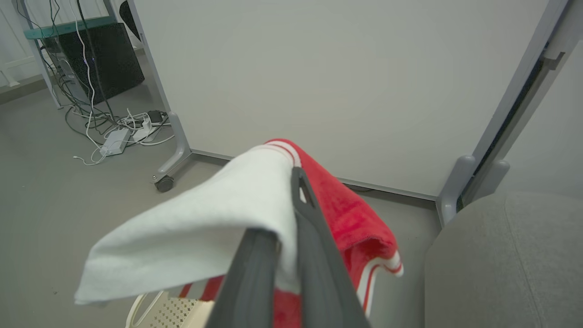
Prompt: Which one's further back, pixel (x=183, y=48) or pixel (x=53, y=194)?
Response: pixel (x=53, y=194)

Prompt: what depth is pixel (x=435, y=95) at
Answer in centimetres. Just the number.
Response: 50.8

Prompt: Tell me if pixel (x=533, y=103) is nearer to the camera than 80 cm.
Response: yes

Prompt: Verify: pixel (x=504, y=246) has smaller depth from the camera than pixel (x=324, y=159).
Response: yes

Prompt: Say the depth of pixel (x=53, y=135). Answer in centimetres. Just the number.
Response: 122.7

